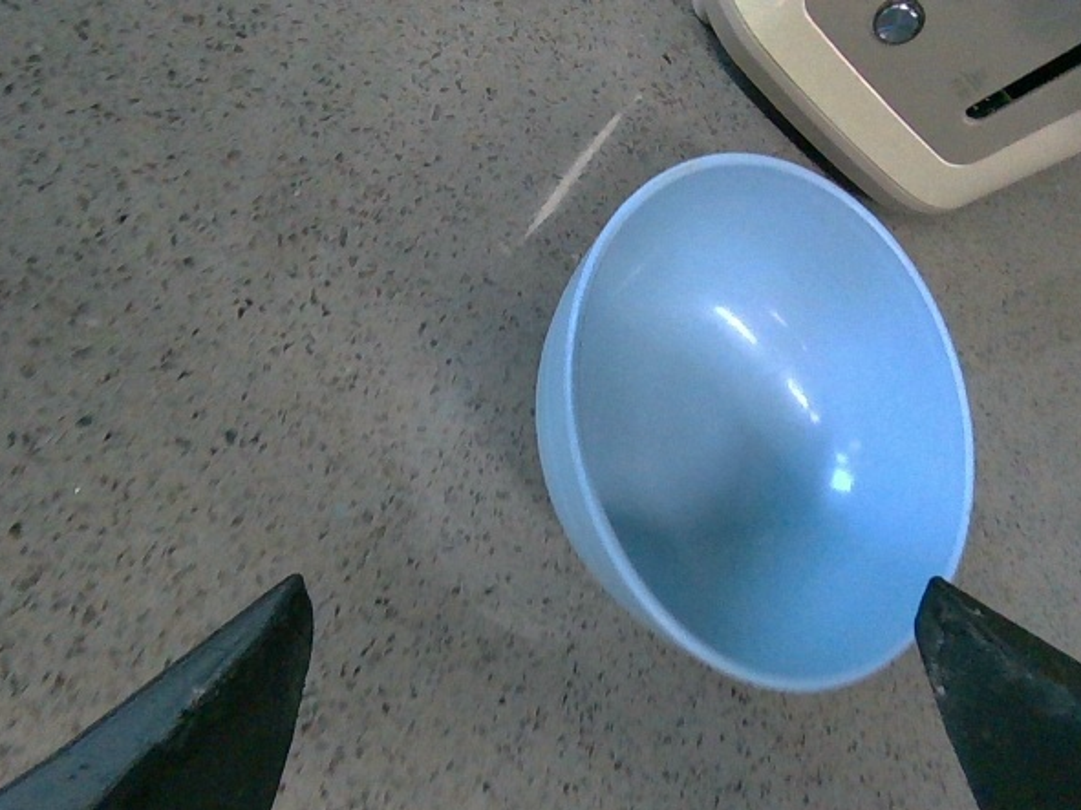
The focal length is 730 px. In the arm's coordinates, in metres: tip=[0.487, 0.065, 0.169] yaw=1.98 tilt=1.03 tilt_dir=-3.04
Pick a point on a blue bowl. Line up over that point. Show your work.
Blue bowl: at (761, 421)
Where the gripper would land: (379, 680)
Offset right in the image ≈ 0.102 m
Offset up in the image ≈ 0.082 m
Image right, in the arm's axes = (cos(yaw), sin(yaw)) = (cos(1.98), sin(1.98)) = (-0.398, 0.917)
Image up, in the arm's axes = (-sin(yaw), cos(yaw)) = (-0.917, -0.398)
Move = offset right * image right + offset up * image up = 0.102 * (-0.398, 0.917) + 0.082 * (-0.917, -0.398) = (-0.116, 0.061) m
Goal = tip + move = (0.487, 0.065) + (-0.116, 0.061) = (0.371, 0.126) m
Length of the move = sqrt((-0.116)^2 + 0.061^2) = 0.131 m
Lined up to begin with (within 0.02 m)? 0.131 >= 0.02, so no
